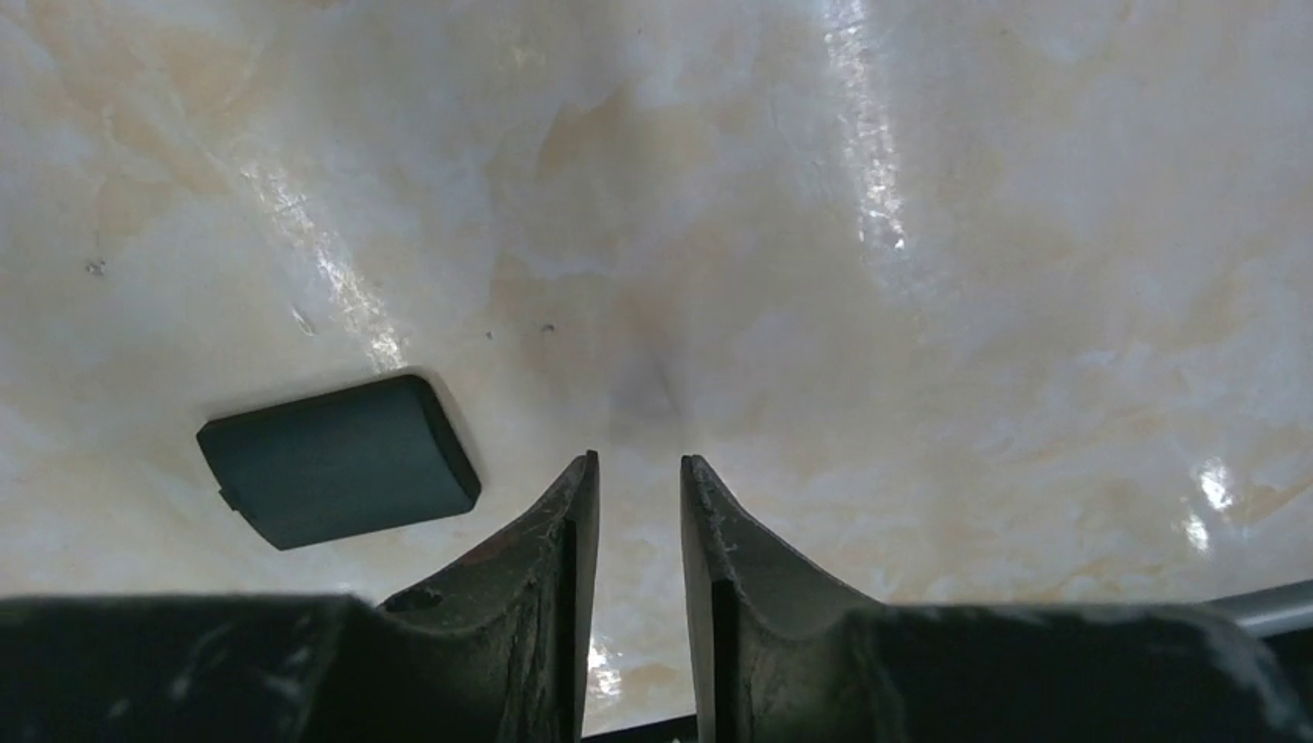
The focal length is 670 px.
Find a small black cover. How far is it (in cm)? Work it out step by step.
Pixel: (339, 465)
Endpoints: (221, 494), (455, 438)
Size in the image = sqrt((455 - 221)**2 + (494 - 438)**2) = 241 px
Actual size ~ 6.0 cm
Distance from the camera = focal length * actual size / size in the image = 670 * 6.0 / 241 = 16.7 cm
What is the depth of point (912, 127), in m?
0.124
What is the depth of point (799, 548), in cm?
17.8
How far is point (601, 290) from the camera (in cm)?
14.0
